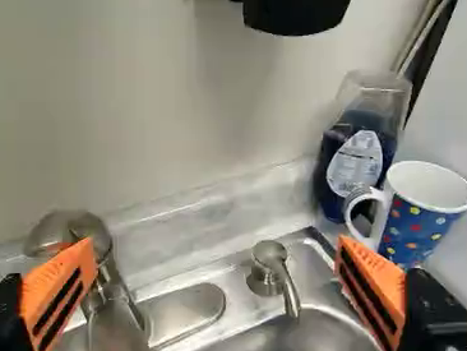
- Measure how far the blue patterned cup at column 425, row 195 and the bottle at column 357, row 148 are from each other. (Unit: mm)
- About 90mm
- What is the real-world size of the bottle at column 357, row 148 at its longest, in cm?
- About 22cm
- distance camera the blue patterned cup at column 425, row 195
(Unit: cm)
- About 34cm
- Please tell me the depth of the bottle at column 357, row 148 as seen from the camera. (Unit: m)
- About 0.38m
